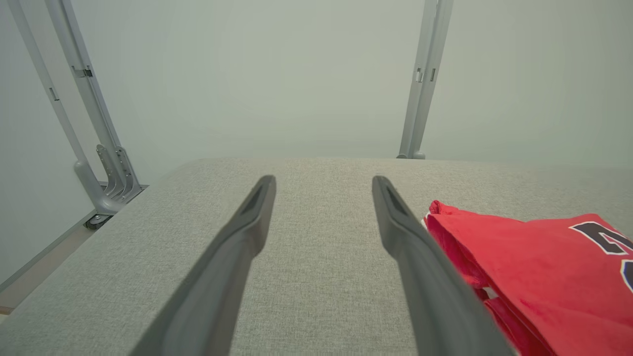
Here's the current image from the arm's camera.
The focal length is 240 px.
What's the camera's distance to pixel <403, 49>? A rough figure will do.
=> About 652 millimeters.
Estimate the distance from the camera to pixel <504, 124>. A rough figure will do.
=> About 738 millimeters.
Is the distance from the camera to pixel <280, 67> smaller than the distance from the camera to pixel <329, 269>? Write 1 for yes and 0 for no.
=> 0
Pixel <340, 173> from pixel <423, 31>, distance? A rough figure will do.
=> About 487 millimeters.
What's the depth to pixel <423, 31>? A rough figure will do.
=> About 630 millimeters.
